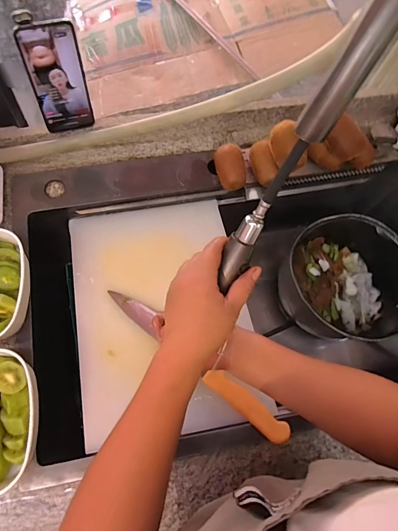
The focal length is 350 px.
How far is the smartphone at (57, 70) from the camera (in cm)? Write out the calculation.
Opposite edges: (25, 9), (56, 133)
Real span across the view ~ 18.5 cm
Span in pixels = sqrt((56 - 25)**2 + (133 - 9)**2) = 128 px
Depth = focal length * real span / span in pixels = 350 * 18.5 / 128 = 50.6 cm
